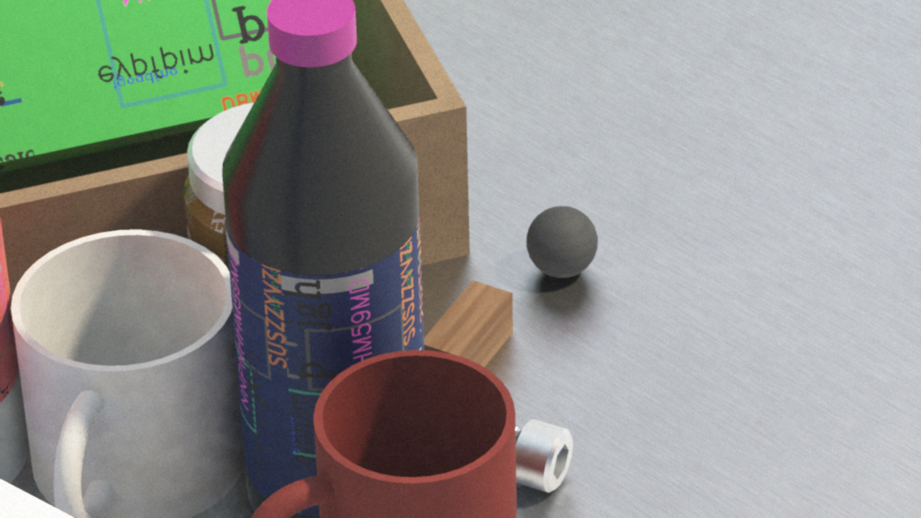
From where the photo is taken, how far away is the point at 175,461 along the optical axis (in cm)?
124.7

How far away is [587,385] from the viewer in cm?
132.2

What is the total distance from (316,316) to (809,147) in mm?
331

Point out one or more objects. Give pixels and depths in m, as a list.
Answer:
- mug (134, 412): 1.227 m
- bottle (315, 237): 1.162 m

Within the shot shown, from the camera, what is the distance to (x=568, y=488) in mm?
1276

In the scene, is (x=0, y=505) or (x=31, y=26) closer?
(x=0, y=505)

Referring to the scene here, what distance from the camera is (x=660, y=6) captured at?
5.004 ft

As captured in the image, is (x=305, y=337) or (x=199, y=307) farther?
(x=199, y=307)

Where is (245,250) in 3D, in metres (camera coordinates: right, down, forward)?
(-0.075, -0.003, 1.181)

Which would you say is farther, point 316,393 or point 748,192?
point 748,192

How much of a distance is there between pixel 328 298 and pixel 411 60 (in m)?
0.218

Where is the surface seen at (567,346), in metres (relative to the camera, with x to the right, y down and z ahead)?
(0.042, 0.035, 1.341)

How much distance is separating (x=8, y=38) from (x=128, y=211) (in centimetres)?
9.9

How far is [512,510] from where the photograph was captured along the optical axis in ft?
3.886

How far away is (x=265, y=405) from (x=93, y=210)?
5.33 inches

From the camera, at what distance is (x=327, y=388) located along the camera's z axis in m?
1.181

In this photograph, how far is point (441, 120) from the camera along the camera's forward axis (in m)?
1.341

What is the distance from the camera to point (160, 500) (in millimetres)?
1256
